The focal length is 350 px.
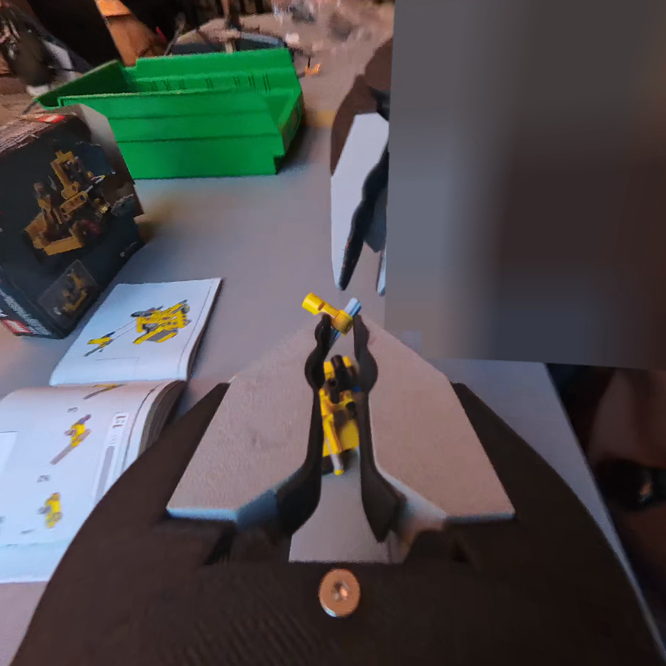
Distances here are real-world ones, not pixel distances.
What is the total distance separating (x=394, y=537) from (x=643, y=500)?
0.160 meters

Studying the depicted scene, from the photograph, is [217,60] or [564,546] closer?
[564,546]

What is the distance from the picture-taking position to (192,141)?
46.7 cm

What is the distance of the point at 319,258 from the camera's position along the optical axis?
1.158 ft

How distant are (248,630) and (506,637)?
3.4 cm

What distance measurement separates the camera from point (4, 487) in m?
0.188

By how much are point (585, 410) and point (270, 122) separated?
0.457 m

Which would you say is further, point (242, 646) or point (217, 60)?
point (217, 60)

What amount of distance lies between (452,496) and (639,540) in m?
0.225

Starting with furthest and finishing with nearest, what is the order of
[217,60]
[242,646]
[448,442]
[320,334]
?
[217,60]
[320,334]
[448,442]
[242,646]

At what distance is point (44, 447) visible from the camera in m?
0.198

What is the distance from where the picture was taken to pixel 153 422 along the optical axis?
0.210m

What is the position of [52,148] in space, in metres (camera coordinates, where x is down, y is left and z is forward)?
(-0.139, 0.214, 0.283)

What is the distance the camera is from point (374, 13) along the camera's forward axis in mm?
745

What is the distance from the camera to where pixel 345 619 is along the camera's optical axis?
45mm

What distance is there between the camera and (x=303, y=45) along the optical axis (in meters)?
0.957

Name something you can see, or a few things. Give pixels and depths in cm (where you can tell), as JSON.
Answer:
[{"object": "yellow assembly", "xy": [337, 410], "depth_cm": 20.5}, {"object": "yellow connector", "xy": [324, 307]}, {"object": "dark set box", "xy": [36, 222], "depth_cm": 27.3}, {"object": "green bin", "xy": [207, 114], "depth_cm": 44.0}, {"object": "open instruction booklet", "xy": [140, 329], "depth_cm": 29.4}]

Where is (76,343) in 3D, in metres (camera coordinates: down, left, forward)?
(0.011, 0.204, 0.286)
